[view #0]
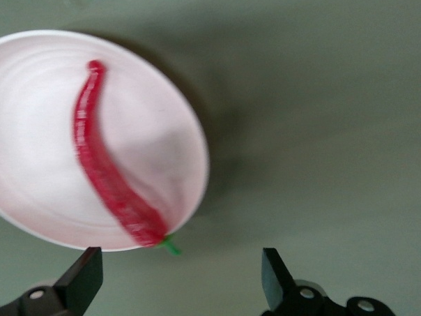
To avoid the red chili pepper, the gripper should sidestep right.
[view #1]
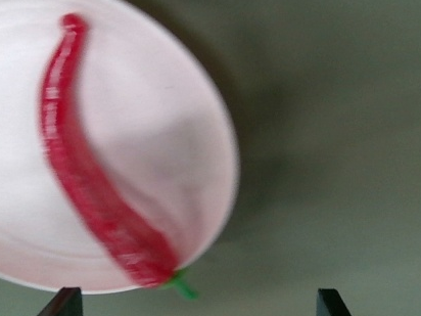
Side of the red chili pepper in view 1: left.
